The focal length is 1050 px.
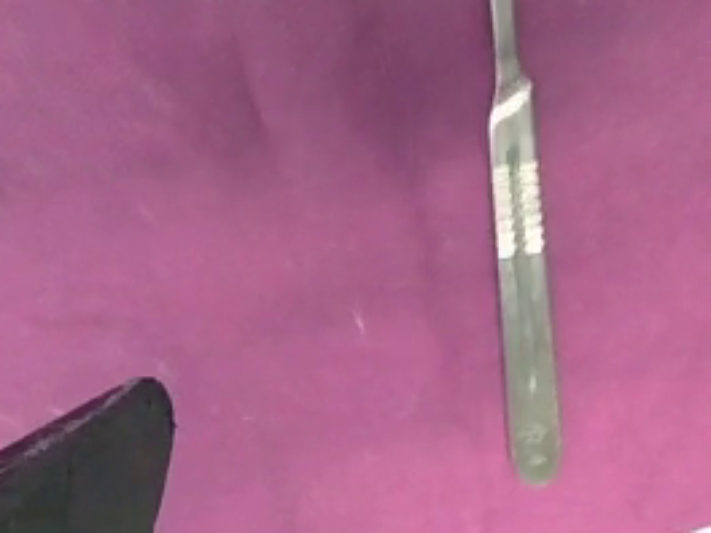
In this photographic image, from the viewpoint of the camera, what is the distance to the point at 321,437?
9.40 inches

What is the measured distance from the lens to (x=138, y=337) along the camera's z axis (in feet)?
0.720

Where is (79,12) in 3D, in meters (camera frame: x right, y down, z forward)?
(-0.044, -0.042, 0.179)

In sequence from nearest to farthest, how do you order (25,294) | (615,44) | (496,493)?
(615,44)
(25,294)
(496,493)

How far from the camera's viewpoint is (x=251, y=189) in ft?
0.657

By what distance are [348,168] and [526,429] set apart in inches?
3.16

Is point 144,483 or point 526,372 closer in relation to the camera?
point 144,483

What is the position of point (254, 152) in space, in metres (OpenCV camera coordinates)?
(-0.018, -0.021, 0.195)

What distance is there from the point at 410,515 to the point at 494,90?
0.114 metres

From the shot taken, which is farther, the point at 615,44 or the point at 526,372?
the point at 526,372

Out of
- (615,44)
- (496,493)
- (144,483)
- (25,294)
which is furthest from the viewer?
(496,493)

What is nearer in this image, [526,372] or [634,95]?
[634,95]

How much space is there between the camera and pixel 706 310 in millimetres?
224

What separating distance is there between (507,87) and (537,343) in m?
0.062

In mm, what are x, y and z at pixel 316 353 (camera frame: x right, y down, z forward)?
(-7, 18, 225)

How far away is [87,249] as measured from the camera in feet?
0.677

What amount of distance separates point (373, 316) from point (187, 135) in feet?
0.178

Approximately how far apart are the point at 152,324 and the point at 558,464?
100 millimetres

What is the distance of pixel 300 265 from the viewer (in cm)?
21.1

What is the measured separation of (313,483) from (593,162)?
10.0 centimetres

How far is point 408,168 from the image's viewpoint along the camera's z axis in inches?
7.83

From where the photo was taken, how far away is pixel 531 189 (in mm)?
202

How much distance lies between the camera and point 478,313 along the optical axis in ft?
0.725
